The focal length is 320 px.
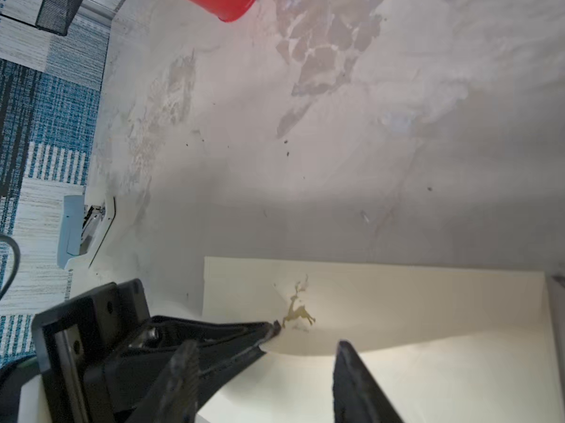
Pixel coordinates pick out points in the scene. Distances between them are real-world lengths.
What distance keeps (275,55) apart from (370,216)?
0.145 m

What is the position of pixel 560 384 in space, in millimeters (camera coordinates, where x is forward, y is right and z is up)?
(117, 93, -54)

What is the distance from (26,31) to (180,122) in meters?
0.568

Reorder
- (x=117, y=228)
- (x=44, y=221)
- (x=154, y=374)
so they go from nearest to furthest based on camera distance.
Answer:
(x=154, y=374), (x=117, y=228), (x=44, y=221)

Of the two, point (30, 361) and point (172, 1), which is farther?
point (172, 1)

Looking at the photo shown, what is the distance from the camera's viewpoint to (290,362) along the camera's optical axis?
0.662 feet

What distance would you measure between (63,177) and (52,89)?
18.1cm

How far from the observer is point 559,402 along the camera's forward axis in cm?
11.7

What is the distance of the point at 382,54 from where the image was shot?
0.572 feet

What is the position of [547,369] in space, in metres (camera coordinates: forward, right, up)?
(0.120, 0.091, -0.050)

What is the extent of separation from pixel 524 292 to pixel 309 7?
0.661ft

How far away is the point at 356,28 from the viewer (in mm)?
187

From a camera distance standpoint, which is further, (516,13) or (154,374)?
(154,374)

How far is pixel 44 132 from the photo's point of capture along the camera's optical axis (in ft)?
2.124

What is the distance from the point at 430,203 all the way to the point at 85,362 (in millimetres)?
184

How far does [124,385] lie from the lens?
0.532 feet

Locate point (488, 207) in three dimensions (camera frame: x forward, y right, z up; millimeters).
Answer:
(135, 83, 2)

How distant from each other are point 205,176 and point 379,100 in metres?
0.178

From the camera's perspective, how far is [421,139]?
0.156 meters

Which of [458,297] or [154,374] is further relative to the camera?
[154,374]

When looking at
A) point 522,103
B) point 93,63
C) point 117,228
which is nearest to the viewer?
point 522,103

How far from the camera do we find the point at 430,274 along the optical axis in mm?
149

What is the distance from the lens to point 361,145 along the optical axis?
7.05 inches
